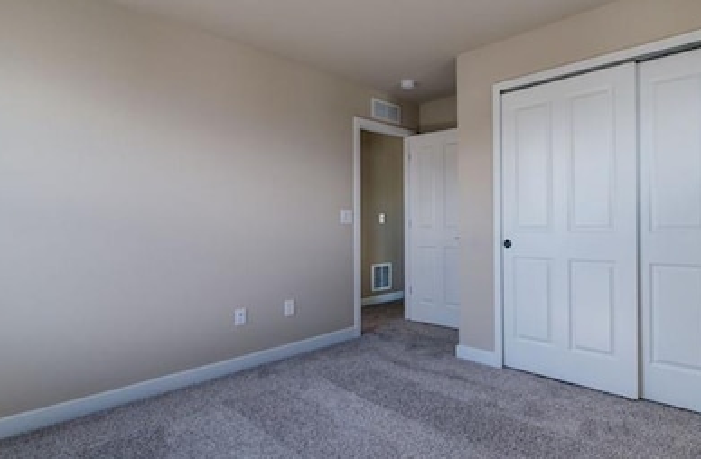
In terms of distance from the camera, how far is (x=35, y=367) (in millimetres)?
2584

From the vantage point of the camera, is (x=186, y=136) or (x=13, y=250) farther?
(x=186, y=136)

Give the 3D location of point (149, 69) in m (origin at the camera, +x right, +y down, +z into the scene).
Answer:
(-1.24, -1.03, 2.94)

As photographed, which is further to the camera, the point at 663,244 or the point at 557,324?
the point at 557,324

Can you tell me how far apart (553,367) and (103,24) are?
356cm

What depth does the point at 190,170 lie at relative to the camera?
3112 mm

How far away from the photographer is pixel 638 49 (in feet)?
7.35

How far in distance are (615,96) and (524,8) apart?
79 centimetres

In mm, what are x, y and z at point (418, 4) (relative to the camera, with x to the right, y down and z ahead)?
(437, -1382, 2543)

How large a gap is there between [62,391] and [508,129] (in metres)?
3.18

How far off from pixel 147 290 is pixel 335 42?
212cm

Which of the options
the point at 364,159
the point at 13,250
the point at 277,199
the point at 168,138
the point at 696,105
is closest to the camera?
the point at 696,105

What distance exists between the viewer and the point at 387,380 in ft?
9.55

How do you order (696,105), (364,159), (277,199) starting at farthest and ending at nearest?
(364,159), (277,199), (696,105)

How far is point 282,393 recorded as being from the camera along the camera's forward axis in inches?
111

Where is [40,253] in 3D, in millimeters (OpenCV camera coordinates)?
(-1610, 123, 2591)

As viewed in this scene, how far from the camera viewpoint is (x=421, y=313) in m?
4.58

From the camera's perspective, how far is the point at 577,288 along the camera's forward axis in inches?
103

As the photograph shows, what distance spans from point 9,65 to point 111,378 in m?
1.79

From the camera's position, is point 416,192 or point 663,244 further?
point 416,192

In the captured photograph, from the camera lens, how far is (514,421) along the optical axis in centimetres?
220

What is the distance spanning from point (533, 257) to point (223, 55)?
2.66 meters

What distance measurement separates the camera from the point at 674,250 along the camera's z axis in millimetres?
2169
